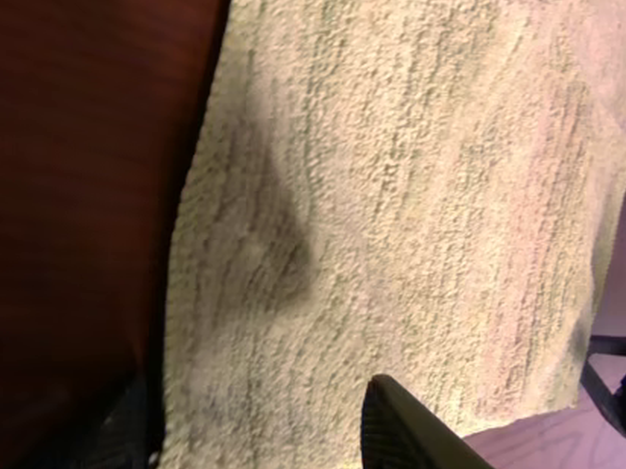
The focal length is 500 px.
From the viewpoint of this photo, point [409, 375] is 17 centimeters away.
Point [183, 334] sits 10 centimeters from the camera.
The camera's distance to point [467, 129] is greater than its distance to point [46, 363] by 9 centimeters.
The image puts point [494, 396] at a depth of 22 centimeters.
